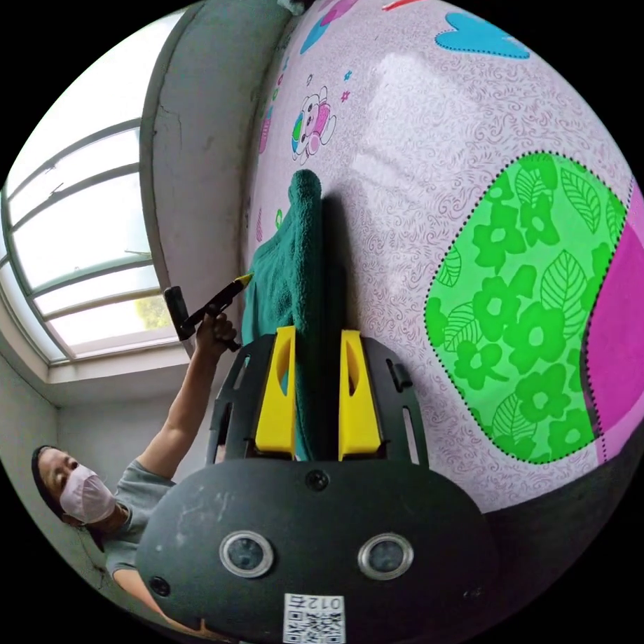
- From the camera, how far is the point at (412, 282)?
(A) 3 inches (B) 4 inches
- B
- From the camera, how far is the point at (153, 333)?
(A) 35 inches (B) 53 inches (C) 23 inches (D) 80 inches
- B
- From the camera, how far is the point at (490, 329)?
(A) 3 inches (B) 1 inch
- A
- From the camera, how far is the point at (236, 185)?
(A) 55 inches (B) 13 inches (C) 27 inches
- C
- From the camera, how far is the point at (227, 256)?
(A) 53 inches (B) 36 inches (C) 24 inches
- B
- From the camera, how far is the point at (197, 176)?
(A) 22 inches (B) 12 inches
- A
- Are the camera and the point at (274, 425) separated by more than 1.6 inches?
(A) Yes (B) No
- A
